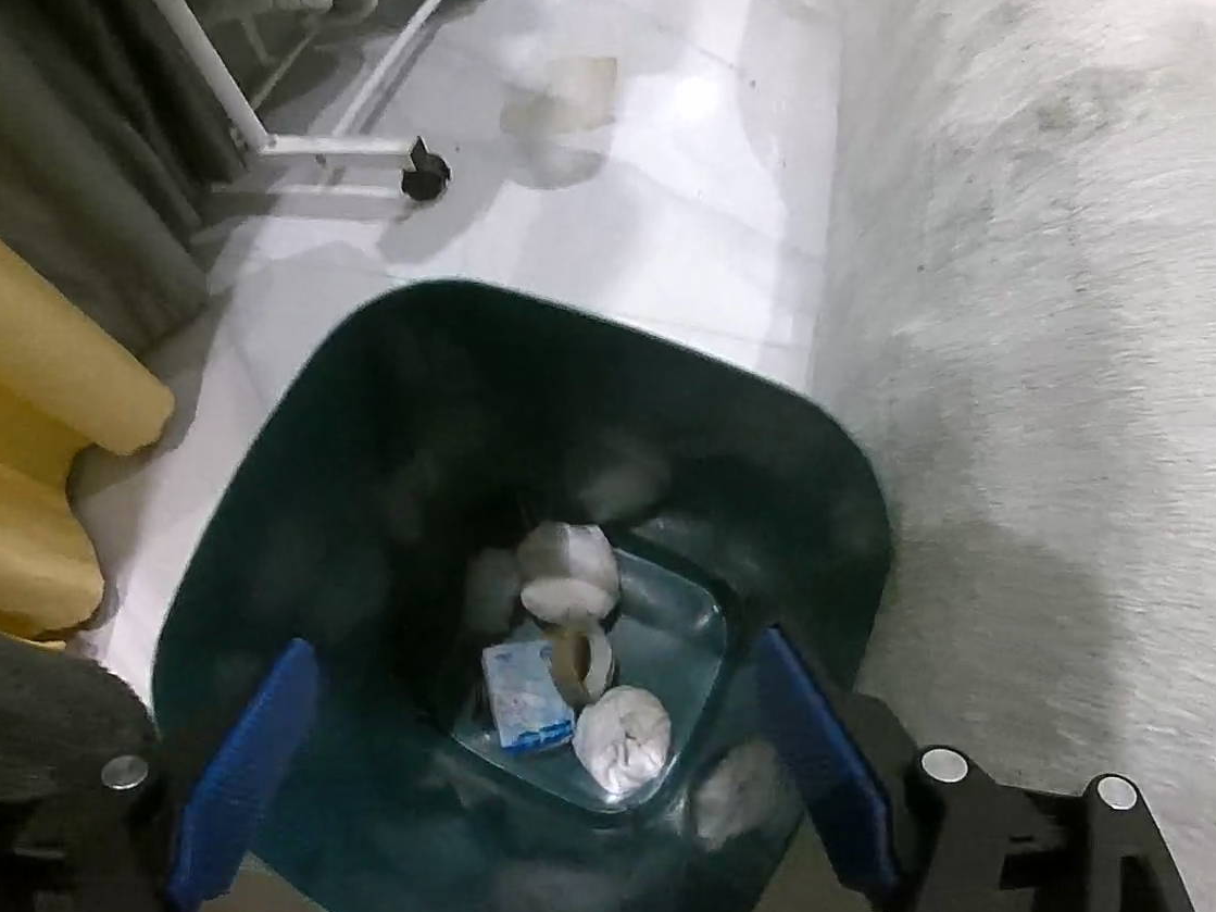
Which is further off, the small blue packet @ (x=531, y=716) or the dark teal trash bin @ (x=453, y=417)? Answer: The small blue packet.
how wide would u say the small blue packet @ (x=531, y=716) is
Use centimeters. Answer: 4.8 centimeters.
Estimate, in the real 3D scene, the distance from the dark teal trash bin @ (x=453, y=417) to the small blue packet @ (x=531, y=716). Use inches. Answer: 8.9 inches.
